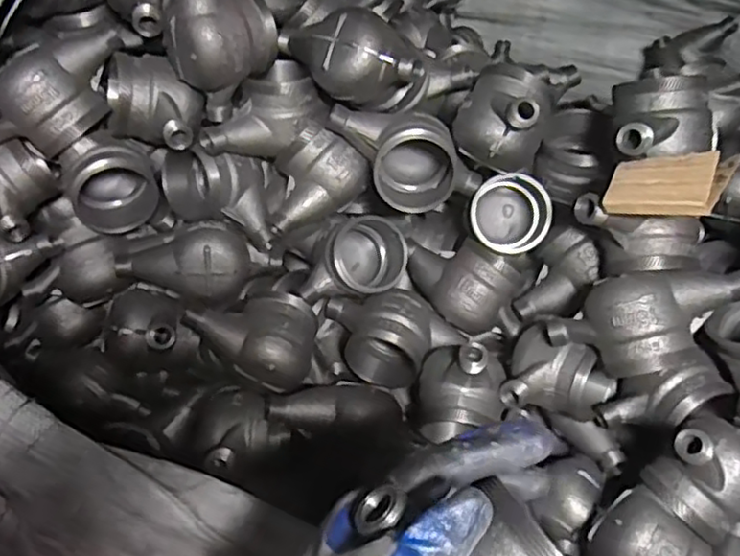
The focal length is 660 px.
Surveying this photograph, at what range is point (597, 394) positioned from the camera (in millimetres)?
642

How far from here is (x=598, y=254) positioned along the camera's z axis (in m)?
0.62

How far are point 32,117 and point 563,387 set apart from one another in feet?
1.74

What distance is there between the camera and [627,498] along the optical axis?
554 millimetres

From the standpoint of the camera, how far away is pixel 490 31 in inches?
45.69

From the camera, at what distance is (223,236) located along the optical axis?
653 millimetres

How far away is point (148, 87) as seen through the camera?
0.60 m

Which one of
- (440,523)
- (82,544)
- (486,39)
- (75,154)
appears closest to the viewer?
(440,523)

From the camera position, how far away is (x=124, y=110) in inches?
23.71

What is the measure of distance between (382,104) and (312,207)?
12.1 centimetres

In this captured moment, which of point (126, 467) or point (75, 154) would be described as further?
point (75, 154)

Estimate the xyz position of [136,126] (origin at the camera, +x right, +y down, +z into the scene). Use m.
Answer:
(-0.217, -0.141, 0.613)

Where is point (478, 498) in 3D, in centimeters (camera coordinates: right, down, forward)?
(4.3, 8.7, 26.1)

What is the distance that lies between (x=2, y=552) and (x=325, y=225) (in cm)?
41.4

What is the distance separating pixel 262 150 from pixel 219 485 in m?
0.32

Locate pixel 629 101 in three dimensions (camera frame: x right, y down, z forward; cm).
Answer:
(21.8, -14.9, 55.6)

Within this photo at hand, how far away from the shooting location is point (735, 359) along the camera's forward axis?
0.56 meters

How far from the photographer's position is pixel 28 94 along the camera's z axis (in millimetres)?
573

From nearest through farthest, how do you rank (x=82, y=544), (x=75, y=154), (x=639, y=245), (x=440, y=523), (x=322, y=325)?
(x=440, y=523)
(x=82, y=544)
(x=639, y=245)
(x=75, y=154)
(x=322, y=325)

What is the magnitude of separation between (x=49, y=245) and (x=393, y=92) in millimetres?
365

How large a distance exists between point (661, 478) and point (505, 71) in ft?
1.25

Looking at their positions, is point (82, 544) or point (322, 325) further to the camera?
point (322, 325)

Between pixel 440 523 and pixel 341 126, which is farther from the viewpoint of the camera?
pixel 341 126
